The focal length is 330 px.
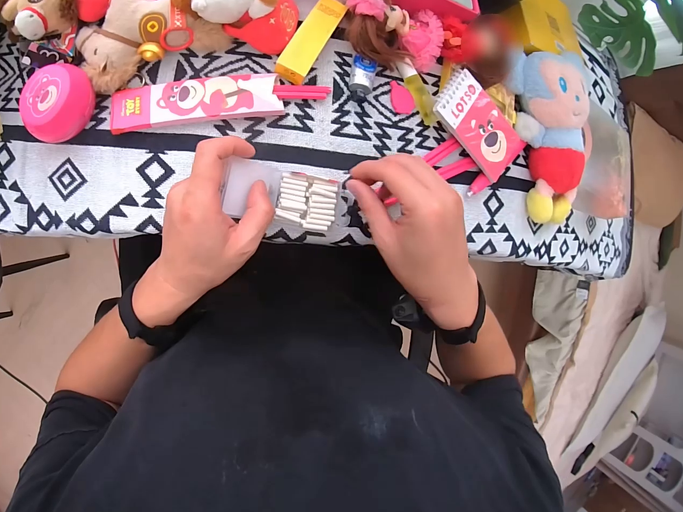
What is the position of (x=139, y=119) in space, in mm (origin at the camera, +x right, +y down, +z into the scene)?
(-186, -131, 251)

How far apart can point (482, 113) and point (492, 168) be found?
67 millimetres

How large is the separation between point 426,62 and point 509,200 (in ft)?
0.71

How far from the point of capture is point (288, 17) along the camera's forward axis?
0.27 meters

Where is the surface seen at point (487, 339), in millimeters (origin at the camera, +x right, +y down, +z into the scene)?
(174, 97, 352)

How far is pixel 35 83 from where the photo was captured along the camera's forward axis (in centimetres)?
17.2

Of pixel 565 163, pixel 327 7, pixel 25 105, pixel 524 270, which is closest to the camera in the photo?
pixel 25 105

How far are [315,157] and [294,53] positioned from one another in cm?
11.2

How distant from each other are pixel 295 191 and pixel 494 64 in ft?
1.09

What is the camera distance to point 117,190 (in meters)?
0.27

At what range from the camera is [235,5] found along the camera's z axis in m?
0.22

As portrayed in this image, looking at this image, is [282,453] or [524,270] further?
[524,270]

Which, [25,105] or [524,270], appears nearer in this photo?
[25,105]

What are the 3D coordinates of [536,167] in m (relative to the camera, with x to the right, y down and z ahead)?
(0.284, -0.117, 0.398)

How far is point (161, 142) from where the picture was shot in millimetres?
277

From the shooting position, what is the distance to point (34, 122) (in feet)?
0.60

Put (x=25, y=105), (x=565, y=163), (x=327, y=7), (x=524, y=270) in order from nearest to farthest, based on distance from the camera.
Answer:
1. (x=25, y=105)
2. (x=327, y=7)
3. (x=565, y=163)
4. (x=524, y=270)

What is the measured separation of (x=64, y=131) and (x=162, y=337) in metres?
0.23

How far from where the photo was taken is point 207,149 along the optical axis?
220 mm

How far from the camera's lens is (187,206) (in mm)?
224

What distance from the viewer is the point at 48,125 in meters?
0.19

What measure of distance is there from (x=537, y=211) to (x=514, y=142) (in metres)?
0.10
